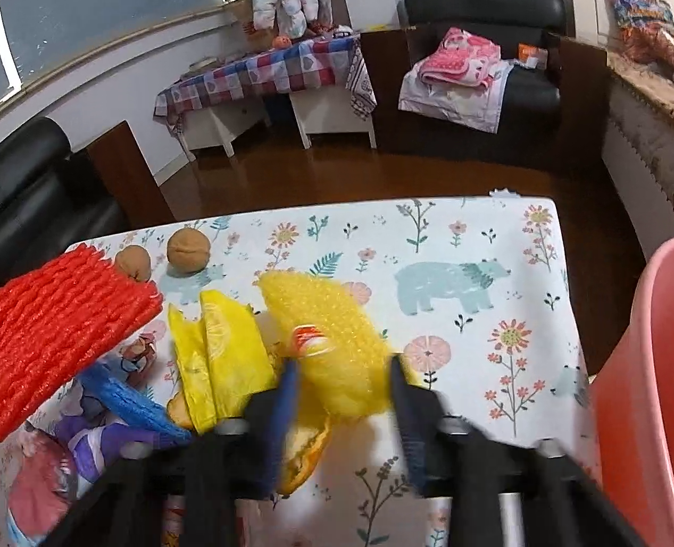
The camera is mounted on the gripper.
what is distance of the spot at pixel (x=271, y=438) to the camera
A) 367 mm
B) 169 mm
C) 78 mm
C
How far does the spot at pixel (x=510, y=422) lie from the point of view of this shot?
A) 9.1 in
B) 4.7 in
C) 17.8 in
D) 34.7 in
B
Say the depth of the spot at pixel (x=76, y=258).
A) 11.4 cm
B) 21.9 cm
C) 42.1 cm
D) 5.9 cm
A
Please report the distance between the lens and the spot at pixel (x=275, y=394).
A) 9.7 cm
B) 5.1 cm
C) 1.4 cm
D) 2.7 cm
A
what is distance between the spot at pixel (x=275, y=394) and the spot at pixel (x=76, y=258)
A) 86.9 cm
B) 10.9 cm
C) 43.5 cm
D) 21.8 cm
B
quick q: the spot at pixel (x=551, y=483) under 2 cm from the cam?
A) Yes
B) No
B
